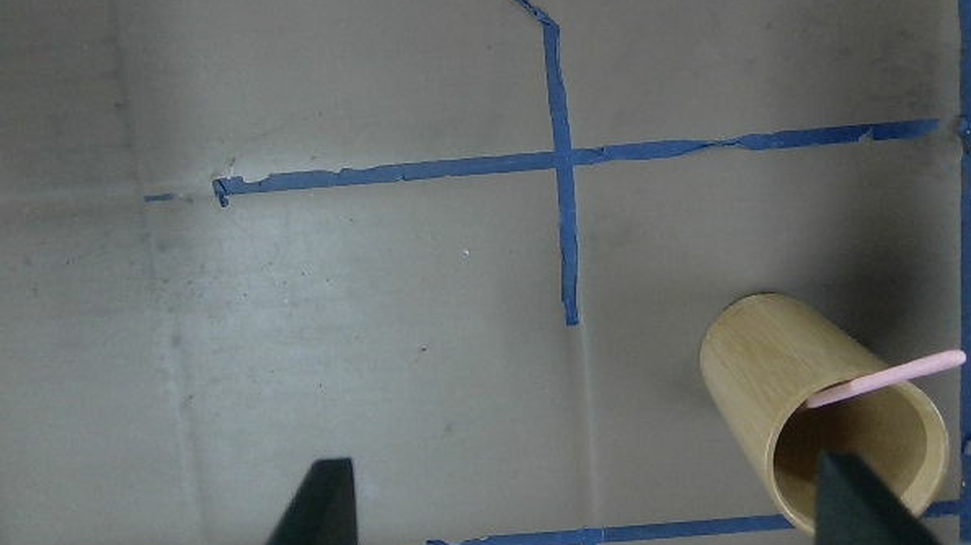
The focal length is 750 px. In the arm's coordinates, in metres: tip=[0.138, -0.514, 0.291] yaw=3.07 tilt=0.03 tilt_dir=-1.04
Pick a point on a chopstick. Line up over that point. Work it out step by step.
Chopstick: at (888, 376)
Spot straight below the gripper: (555, 262)
Offset right in the image ≈ 0.138 m
Offset up in the image ≈ -0.029 m
Image right, in the arm's axes = (cos(yaw), sin(yaw)) = (cos(3.07), sin(3.07)) = (-0.997, 0.072)
Image up, in the arm's axes = (-sin(yaw), cos(yaw)) = (-0.072, -0.997)
Move = offset right * image right + offset up * image up = 0.138 * (-0.997, 0.072) + (-0.029) * (-0.072, -0.997) = (-0.135, 0.039) m
New position = tip + move = (0.138, -0.514) + (-0.135, 0.039) = (0.003, -0.475) m
Length of the move = sqrt((-0.135)^2 + 0.039^2) = 0.141 m
Lined up already (within 0.02 m)? 0.141 >= 0.02, so no
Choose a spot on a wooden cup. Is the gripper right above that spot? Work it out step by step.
Wooden cup: at (816, 434)
Spot straight below the gripper: (555, 262)
Offset right in the image ≈ 0.144 m
Offset up in the image ≈ -0.092 m
Image right, in the arm's axes = (cos(yaw), sin(yaw)) = (cos(3.07), sin(3.07)) = (-0.997, 0.072)
Image up, in the arm's axes = (-sin(yaw), cos(yaw)) = (-0.072, -0.997)
Move = offset right * image right + offset up * image up = 0.144 * (-0.997, 0.072) + (-0.092) * (-0.072, -0.997) = (-0.137, 0.102) m
New position = tip + move = (0.138, -0.514) + (-0.137, 0.102) = (0.001, -0.412) m
Length of the move = sqrt((-0.137)^2 + 0.102^2) = 0.171 m
Lined up (within 0.02 m)? 0.171 >= 0.02, so no
